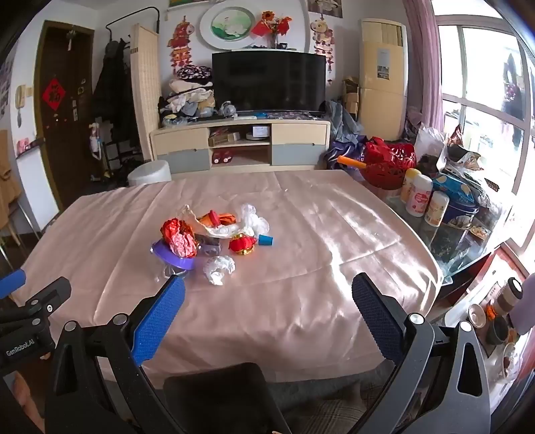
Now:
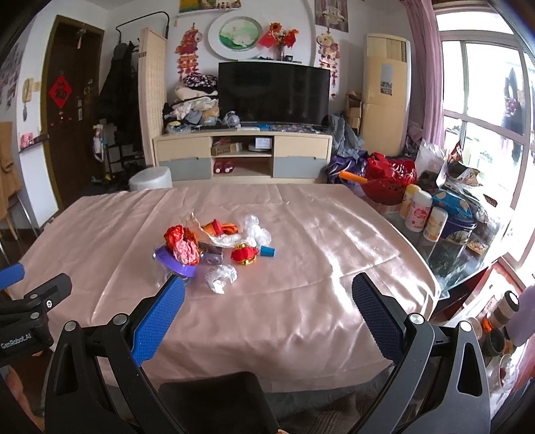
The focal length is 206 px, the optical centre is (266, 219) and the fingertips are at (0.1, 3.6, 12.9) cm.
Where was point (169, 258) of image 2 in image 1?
[166, 252]
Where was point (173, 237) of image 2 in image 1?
[169, 230]
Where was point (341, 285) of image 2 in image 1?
[341, 272]
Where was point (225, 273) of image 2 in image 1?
[222, 264]
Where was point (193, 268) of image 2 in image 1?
[191, 261]
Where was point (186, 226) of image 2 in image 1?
[182, 218]
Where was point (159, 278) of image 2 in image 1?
[158, 273]
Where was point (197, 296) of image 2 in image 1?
[196, 289]
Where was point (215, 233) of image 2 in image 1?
[212, 224]
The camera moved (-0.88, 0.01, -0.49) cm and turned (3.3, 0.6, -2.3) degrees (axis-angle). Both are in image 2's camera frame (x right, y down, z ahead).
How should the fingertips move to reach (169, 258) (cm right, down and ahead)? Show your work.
In image 1: (166, 252)
Lens distortion: small
Without the rotation = (166, 252) rotated by (-3.3, -0.6, 2.3) degrees = (161, 260)
Parallax in x = 161 - 169 = -8 px, too small to triangulate
Estimated depth: about 26.7 cm
Right of the camera: about -13.8 cm
Down from the camera: about 5.6 cm
From the fingertips = (right, down, depth) - fingertips = (-13.8, 5.6, 26.7) - (0.1, 3.6, 12.9) = (-13.9, 2.0, 13.8) cm
Would the fingertips close on that exact spot? no
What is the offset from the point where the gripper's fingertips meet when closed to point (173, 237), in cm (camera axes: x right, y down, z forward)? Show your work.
In image 1: (169, 230)
Lens distortion: small
Without the rotation = (169, 230) rotated by (-3.3, -0.6, 2.3) degrees = (165, 238)
Parallax in x = 165 - 173 = -8 px, too small to triangulate
Estimated depth: about 27.8 cm
Right of the camera: about -13.6 cm
Down from the camera: about 2.6 cm
From the fingertips = (right, down, depth) - fingertips = (-13.6, 2.6, 27.8) - (0.1, 3.6, 12.9) = (-13.7, -1.0, 14.9) cm
Would the fingertips close on that exact spot? no
